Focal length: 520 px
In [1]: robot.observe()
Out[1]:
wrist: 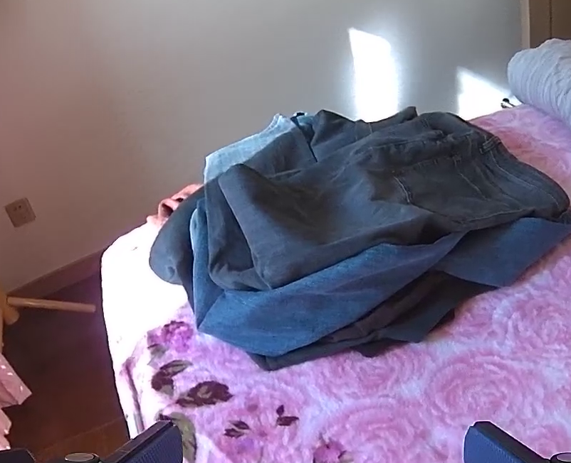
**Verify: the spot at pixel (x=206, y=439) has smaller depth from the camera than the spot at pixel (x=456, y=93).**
Yes

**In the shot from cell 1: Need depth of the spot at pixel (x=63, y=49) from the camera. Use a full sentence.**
In camera coordinates, the spot at pixel (x=63, y=49) has a depth of 53.8 inches.

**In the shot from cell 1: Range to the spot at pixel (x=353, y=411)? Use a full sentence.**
The range from the camera to the spot at pixel (x=353, y=411) is 18.9 inches.

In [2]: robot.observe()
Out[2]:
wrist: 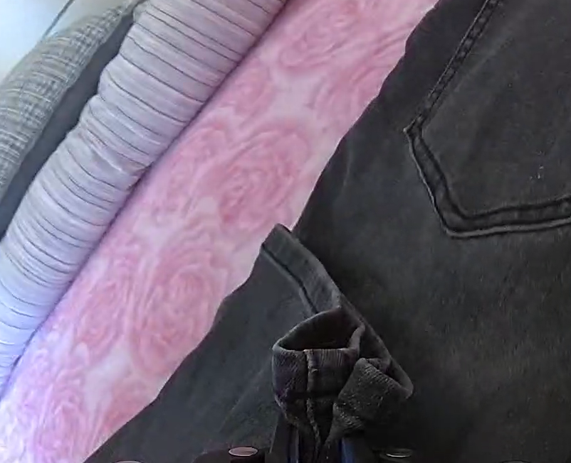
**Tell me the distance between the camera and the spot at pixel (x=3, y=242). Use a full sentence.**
From the look of it, the spot at pixel (x=3, y=242) is 24.4 inches from the camera.

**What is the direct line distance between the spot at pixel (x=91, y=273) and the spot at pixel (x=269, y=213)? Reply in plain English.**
Straight-line distance, the spot at pixel (x=91, y=273) to the spot at pixel (x=269, y=213): 12.4 inches.

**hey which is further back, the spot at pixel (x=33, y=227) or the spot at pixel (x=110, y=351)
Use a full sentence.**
Of the spot at pixel (x=33, y=227) and the spot at pixel (x=110, y=351), the more remote from the camera is the spot at pixel (x=33, y=227).

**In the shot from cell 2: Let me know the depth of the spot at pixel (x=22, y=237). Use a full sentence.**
The distance from the camera to the spot at pixel (x=22, y=237) is 23.4 inches.

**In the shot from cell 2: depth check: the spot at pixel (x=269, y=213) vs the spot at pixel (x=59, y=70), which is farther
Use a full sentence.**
Ranking the spot at pixel (x=269, y=213) and the spot at pixel (x=59, y=70) by depth, the farther comes out as the spot at pixel (x=59, y=70).

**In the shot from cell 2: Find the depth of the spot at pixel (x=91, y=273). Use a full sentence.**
The z-distance from the camera to the spot at pixel (x=91, y=273) is 23.7 inches.

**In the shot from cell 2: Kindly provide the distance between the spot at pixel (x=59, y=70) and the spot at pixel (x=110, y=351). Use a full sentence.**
Taking depth into account, the spot at pixel (x=59, y=70) and the spot at pixel (x=110, y=351) are 15.0 inches apart.

